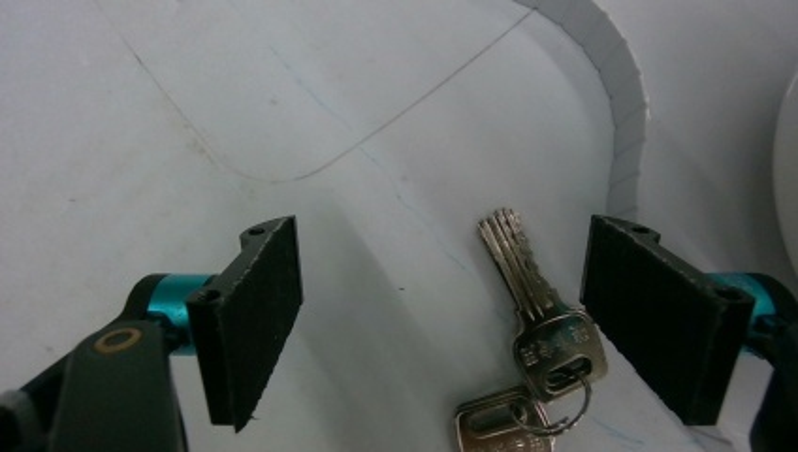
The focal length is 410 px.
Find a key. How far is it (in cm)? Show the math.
Location: (558, 353)
Edges: (491, 218), (576, 386)
Apparent span = √((576 − 491)² + (386 − 218)²) = 188 px
Actual span ≈ 5.1 cm
Distance = focal length × actual span ÷ apparent span = 410 × 5.1 ÷ 188 = 11.1 cm
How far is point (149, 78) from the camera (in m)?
0.136
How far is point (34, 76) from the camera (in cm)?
13.7
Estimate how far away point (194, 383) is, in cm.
11.4
